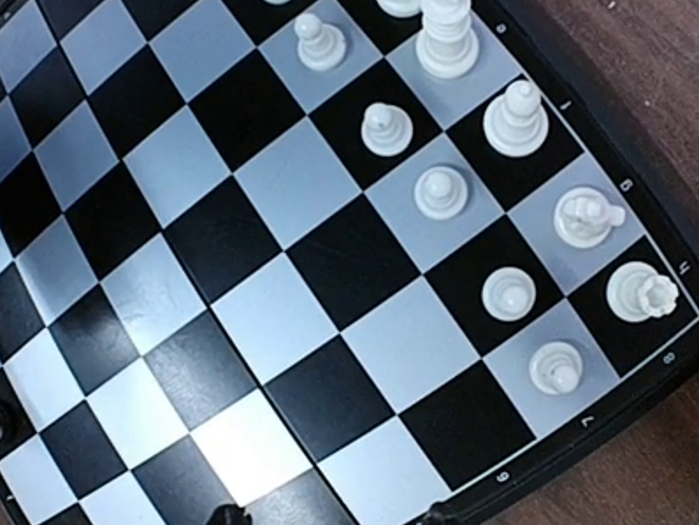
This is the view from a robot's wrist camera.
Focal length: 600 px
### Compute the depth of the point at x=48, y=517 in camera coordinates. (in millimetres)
209 millimetres

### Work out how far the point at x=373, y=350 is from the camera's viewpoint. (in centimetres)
18.4 centimetres

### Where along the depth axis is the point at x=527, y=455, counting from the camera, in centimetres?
17.4 centimetres

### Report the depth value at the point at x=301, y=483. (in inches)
7.4 inches

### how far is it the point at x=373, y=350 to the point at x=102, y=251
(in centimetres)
10.3 centimetres

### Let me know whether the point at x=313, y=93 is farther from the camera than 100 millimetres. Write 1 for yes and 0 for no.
1

